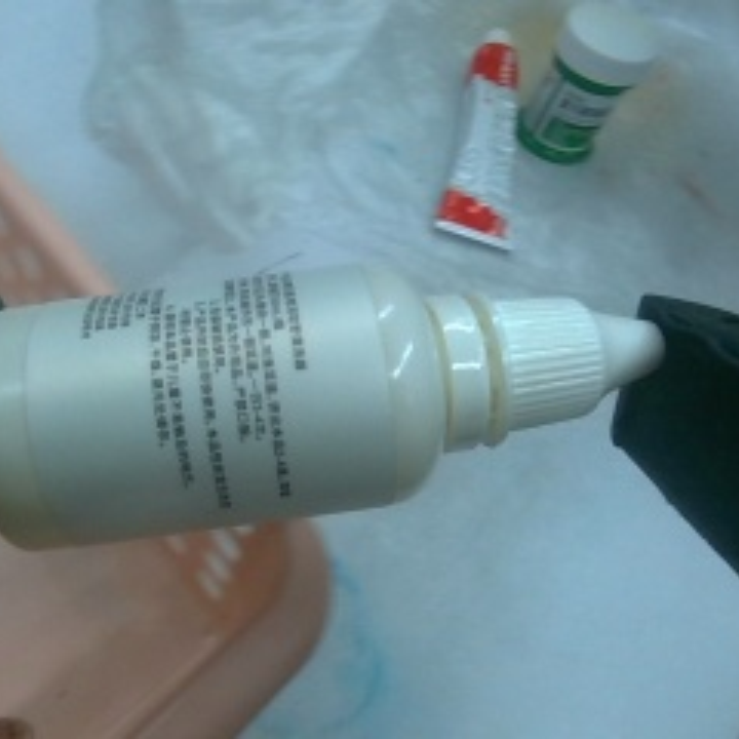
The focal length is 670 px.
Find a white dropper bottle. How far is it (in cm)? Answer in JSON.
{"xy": [250, 398], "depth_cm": 6.8}
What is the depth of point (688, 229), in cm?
29.8
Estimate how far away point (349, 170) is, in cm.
28.0
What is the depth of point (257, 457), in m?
0.068
